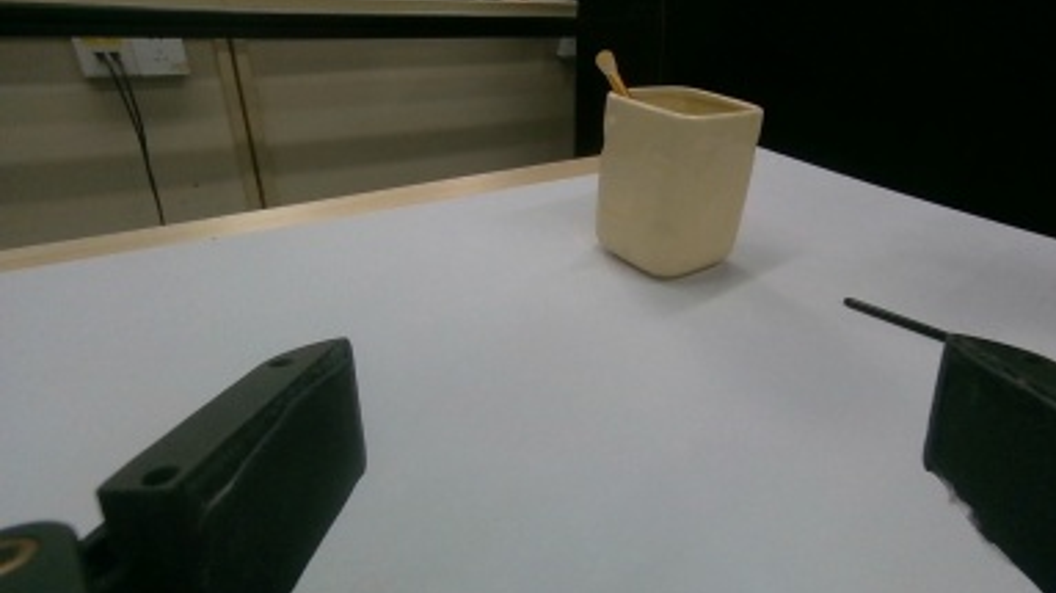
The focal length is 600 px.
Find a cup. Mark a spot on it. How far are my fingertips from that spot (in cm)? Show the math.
Where the fingertips would meet: at (636, 359), depth ~ 11.4 cm
Cup: at (679, 131), depth ~ 35.3 cm
Forward = object depth - fingertip depth = 35.3 - 11.4 = 23.9 cm
Right of the fingertips ~ 4.6 cm
Down from the fingertips ~ -11.9 cm
Distance = sqrt(forward**2 + right**2 + down**2) = sqrt(23.9**2 + 4.6**2 + (-11.9)**2) = 27.1 cm
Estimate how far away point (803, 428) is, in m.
0.29
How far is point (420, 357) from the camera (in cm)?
31.0
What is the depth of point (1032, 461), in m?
0.08
